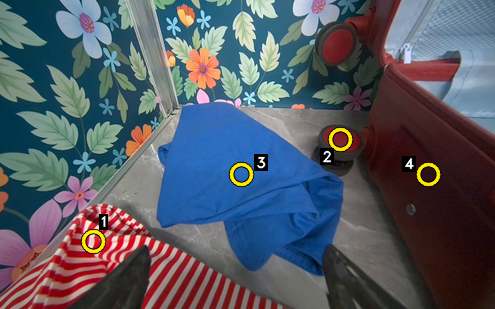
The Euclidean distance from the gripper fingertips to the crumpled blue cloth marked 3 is 0.141 m.
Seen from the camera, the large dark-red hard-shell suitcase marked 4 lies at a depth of 0.136 m.
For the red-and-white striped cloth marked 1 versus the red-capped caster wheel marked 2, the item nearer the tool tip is the red-and-white striped cloth.
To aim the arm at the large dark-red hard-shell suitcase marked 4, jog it 0.152 m right and 0.015 m up.
